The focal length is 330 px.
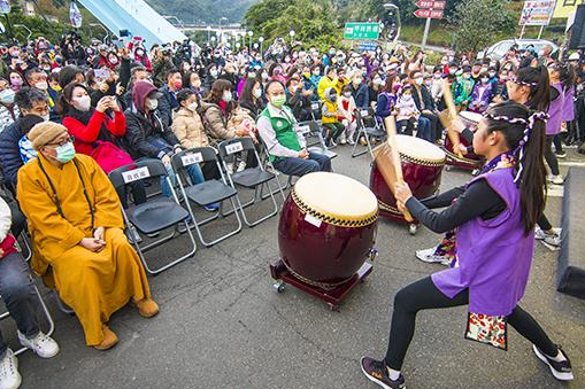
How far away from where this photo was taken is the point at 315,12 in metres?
32.0

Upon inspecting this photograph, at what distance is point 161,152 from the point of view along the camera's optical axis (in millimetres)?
4080

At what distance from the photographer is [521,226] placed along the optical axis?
176 centimetres

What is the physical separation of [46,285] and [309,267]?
2.17 meters

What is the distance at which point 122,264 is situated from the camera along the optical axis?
8.44ft

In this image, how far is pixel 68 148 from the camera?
2457 mm

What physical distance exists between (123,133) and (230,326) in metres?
2.66

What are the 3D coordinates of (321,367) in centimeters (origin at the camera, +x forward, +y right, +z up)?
(239, 20, -124)

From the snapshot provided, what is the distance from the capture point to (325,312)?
2890 millimetres

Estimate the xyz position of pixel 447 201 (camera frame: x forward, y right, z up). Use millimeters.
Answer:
(2488, 1139, -51)

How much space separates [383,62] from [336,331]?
48.6ft

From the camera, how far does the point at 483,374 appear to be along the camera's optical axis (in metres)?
2.41

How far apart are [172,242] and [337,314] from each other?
2078 mm

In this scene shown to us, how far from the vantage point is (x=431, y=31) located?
41540 millimetres

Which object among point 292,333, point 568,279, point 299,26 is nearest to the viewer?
point 292,333

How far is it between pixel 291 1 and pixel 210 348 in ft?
135

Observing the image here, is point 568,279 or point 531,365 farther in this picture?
point 568,279

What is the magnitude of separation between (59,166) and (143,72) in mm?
3262

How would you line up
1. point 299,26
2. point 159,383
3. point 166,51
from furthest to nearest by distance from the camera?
point 299,26, point 166,51, point 159,383

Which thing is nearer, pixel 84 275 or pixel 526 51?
pixel 84 275

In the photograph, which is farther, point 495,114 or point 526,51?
point 526,51

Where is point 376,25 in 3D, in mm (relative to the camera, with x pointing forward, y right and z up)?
(23623, 5893, 11943)

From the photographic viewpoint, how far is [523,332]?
2.19m
